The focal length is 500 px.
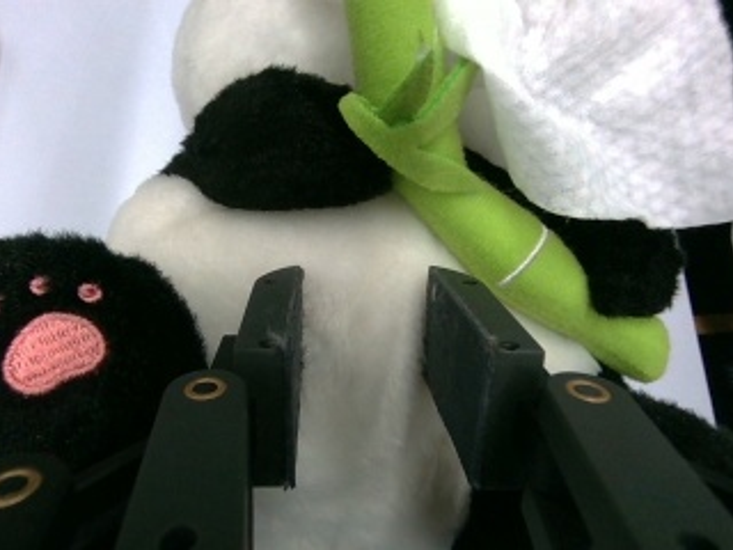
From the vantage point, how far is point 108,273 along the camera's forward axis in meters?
0.083

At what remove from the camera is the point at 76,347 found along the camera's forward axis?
0.074 metres

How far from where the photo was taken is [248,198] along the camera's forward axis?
0.096 meters

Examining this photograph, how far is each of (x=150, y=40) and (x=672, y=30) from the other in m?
0.252

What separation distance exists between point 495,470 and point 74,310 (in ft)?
0.234

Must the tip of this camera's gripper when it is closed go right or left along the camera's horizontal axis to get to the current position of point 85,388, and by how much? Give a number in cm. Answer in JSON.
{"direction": "left", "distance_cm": 4.2}

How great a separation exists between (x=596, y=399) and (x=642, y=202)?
0.217 ft

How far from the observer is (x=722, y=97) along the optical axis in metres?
0.112

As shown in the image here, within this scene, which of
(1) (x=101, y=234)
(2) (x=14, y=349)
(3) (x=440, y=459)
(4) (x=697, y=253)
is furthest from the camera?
(4) (x=697, y=253)

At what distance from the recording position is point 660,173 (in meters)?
0.117

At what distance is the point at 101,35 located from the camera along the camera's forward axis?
0.266 m

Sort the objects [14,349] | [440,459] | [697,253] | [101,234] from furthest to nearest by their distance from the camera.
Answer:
[697,253] > [101,234] > [440,459] > [14,349]

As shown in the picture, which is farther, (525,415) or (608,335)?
(608,335)

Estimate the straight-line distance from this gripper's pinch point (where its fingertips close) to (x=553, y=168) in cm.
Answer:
5.4

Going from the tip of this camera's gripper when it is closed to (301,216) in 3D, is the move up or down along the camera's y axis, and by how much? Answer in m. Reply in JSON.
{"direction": "up", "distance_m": 0.019}

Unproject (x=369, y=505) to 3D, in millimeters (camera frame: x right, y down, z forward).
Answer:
(0, 41, 89)

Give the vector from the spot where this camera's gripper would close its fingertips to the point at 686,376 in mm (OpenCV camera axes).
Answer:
(123, 31, 87)

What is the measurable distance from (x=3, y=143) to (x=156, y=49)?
0.316 feet

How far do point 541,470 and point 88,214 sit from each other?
234 mm

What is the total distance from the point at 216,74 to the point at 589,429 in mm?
114

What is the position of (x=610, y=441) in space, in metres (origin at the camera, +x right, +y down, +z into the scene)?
(0.029, 0.020, 0.062)

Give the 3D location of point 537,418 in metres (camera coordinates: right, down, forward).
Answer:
(0.024, 0.020, 0.073)

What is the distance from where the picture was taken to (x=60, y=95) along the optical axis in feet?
0.837

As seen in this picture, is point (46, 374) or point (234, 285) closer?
point (46, 374)

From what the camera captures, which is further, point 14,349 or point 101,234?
point 101,234

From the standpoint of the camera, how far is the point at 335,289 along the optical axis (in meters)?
0.096

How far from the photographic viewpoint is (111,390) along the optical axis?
0.245ft
